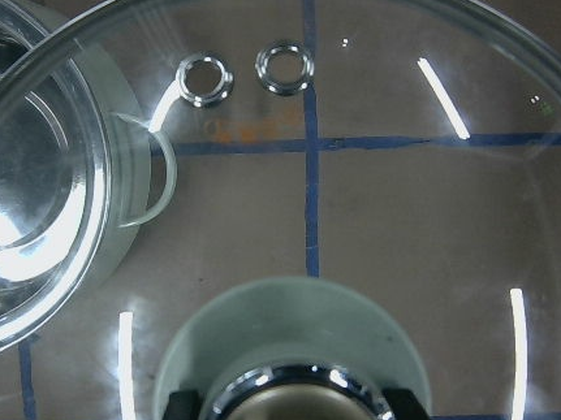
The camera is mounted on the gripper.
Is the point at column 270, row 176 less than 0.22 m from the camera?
no
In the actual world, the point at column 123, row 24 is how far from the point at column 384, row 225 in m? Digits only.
0.348
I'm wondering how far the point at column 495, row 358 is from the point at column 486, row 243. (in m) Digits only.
0.098
